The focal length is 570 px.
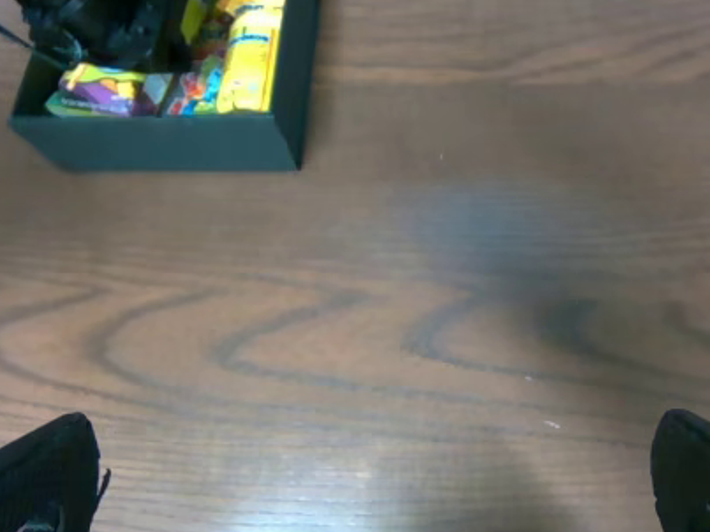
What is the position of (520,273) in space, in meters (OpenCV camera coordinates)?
(0.117, 0.005, 0.400)

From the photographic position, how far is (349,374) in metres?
0.391

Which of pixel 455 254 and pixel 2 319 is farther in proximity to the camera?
pixel 2 319

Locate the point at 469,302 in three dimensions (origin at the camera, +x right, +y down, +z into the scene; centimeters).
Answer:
(8.0, 2.5, 39.8)

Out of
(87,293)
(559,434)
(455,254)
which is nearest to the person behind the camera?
(559,434)

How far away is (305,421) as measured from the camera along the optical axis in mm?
385

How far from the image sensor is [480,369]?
15.02 inches

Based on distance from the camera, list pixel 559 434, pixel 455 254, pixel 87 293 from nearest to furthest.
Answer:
pixel 559 434 → pixel 455 254 → pixel 87 293

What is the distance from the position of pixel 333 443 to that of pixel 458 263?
0.150m

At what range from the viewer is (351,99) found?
0.469 m

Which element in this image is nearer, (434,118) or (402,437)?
(402,437)

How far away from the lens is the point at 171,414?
398mm

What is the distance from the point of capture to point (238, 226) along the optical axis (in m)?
0.442

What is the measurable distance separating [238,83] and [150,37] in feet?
0.247

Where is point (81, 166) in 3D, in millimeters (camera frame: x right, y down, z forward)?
(-223, -82, 468)

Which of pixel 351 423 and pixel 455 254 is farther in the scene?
pixel 455 254

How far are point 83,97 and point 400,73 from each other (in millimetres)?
250

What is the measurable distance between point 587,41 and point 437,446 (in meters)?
0.343

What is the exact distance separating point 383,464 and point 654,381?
7.18 inches

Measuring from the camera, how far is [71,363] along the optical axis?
42.1cm

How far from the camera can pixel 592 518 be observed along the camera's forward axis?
1.125 feet

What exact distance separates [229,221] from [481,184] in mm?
195

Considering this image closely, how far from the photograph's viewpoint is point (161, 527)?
0.374 meters
